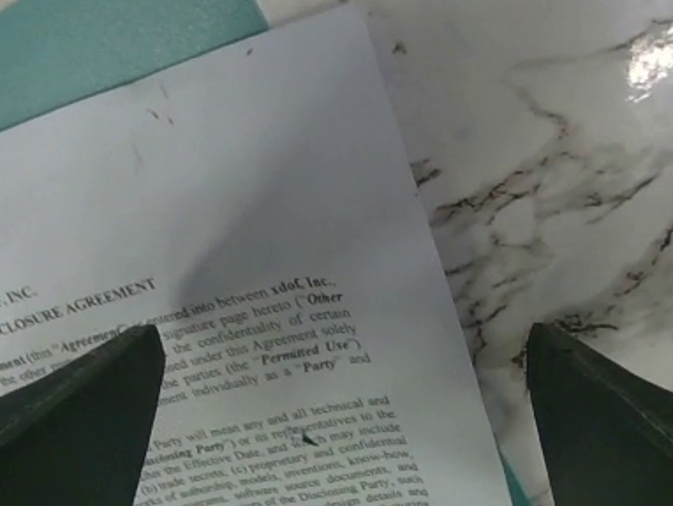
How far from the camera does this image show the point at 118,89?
142 mm

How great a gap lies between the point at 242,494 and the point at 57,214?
0.287 ft

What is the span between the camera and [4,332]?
0.567ft

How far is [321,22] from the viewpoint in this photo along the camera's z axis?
5.09 inches

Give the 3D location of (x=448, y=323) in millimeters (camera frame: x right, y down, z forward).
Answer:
(25, 16, 155)

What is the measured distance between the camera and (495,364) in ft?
0.52

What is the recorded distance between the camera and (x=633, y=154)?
0.13 m

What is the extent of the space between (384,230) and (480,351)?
0.04 metres

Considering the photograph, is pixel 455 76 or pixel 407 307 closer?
pixel 455 76

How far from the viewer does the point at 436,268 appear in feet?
0.49

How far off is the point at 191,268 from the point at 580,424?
0.09 metres

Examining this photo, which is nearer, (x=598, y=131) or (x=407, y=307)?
(x=598, y=131)

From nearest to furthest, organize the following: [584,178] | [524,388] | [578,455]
[578,455] < [584,178] < [524,388]

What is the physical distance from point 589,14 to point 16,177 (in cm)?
12.2

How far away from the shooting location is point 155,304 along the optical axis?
0.16 metres

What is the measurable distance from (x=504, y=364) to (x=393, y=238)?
40 millimetres

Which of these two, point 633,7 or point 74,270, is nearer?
point 633,7

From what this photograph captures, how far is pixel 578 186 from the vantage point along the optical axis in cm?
13.5

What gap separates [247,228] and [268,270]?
0.036ft

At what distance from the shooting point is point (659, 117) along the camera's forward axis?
0.13 m

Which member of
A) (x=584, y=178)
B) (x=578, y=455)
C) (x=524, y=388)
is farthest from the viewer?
(x=524, y=388)

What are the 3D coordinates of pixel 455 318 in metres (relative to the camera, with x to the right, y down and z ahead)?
(0.027, 0.015, 0.154)

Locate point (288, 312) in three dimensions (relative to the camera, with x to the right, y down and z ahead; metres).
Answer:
(-0.011, 0.014, 0.160)
